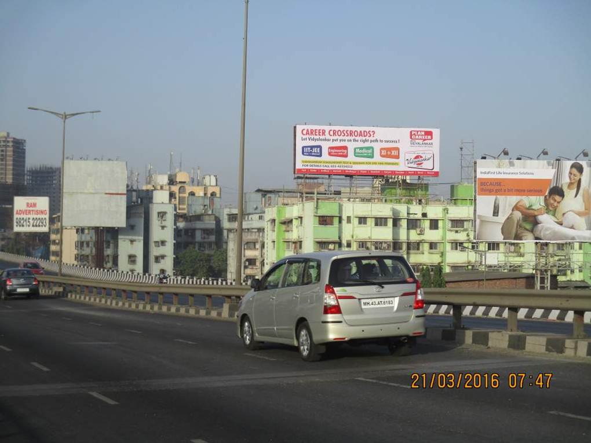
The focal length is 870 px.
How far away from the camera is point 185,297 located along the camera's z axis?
194 ft

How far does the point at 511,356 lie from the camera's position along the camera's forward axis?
13266 millimetres

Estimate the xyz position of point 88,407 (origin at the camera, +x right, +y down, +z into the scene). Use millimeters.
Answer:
(-2327, 2089, 9789)

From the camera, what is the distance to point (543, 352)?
44.2 ft

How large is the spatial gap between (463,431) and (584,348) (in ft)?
18.6

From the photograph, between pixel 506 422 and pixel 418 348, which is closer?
pixel 506 422

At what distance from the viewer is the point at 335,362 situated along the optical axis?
13.7 m

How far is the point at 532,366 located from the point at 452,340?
12.6 feet

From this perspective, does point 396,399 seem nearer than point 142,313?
Yes

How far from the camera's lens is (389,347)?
14133mm

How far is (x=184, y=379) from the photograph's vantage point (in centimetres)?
1201

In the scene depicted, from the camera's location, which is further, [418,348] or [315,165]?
[315,165]

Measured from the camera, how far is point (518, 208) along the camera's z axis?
5334 cm

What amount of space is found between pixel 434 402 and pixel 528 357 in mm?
4145

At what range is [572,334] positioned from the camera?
45.1ft

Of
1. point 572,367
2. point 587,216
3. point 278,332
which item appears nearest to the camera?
point 572,367

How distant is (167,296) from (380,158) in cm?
2778

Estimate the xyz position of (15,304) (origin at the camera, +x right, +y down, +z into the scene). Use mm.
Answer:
(-12417, 3698, 38625)

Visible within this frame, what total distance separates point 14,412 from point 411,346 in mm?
6421

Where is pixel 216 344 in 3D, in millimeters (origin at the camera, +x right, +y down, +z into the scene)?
(-1561, 2454, 17328)

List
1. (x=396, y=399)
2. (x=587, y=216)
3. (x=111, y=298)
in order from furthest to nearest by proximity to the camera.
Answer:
1. (x=587, y=216)
2. (x=111, y=298)
3. (x=396, y=399)

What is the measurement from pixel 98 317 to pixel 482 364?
1855 centimetres

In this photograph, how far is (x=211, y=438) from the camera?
7867 millimetres
